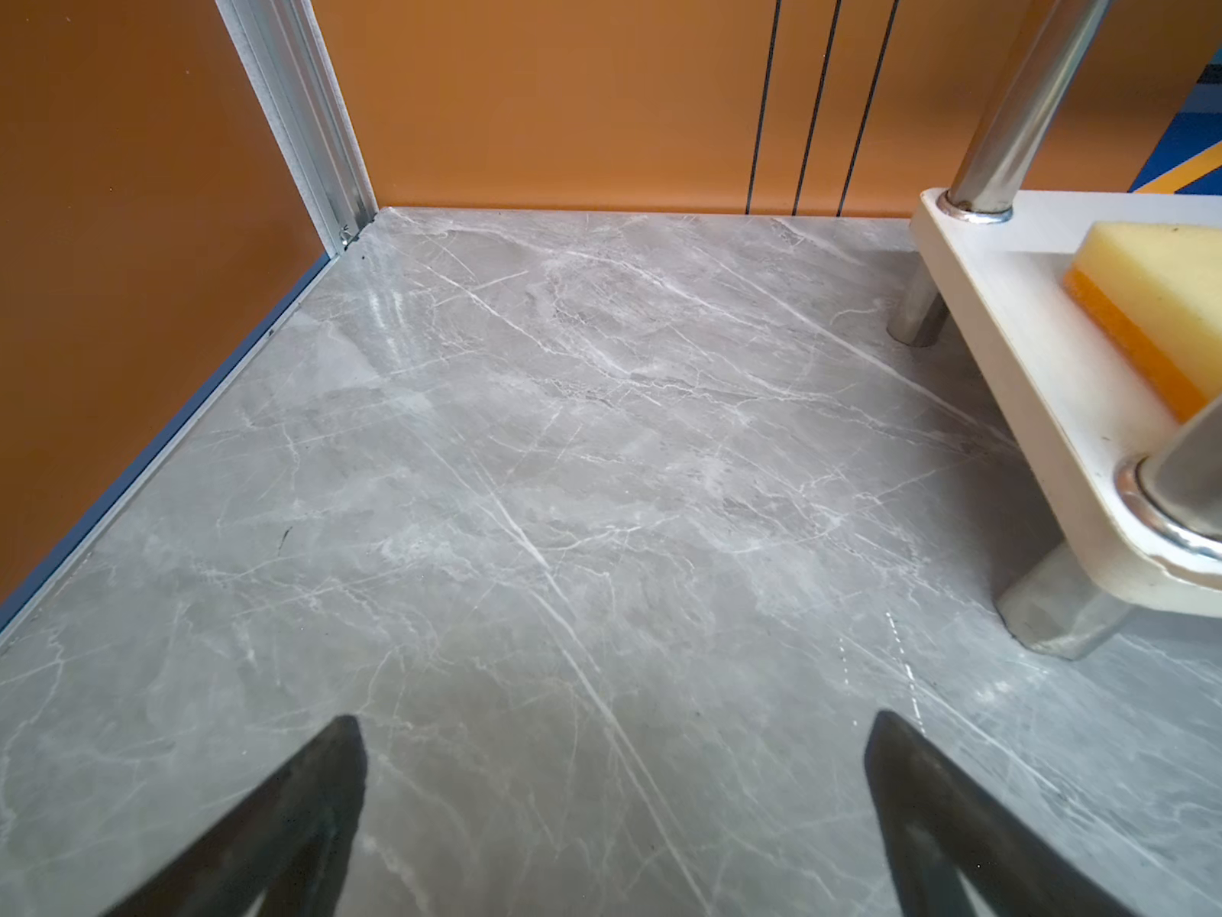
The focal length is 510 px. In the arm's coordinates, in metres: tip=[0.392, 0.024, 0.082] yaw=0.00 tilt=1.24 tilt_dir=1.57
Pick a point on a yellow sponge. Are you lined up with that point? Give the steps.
Yellow sponge: at (1193, 294)
Going straight down, the gripper lands at: (615, 831)
Offset right in the picture ≈ 0.172 m
Offset up in the picture ≈ 0.103 m
Picture right, in the arm's axes = (cos(yaw), sin(yaw)) = (cos(0.00), sin(0.00)) = (1.000, 0.000)
Picture up, in the arm's axes = (-sin(yaw), cos(yaw)) = (0.000, 1.000)
Move = offset right × picture right + offset up × picture up = 0.172 × (1.000, 0.000) + 0.103 × (0.000, 1.000) = (0.172, 0.103) m
New position = tip + move = (0.392, 0.024) + (0.172, 0.103) = (0.564, 0.127) m
Distance to move = √(0.172² + 0.103²) = 0.200 m
Lined up (within 0.02 m)? 0.200 ≥ 0.02, so no
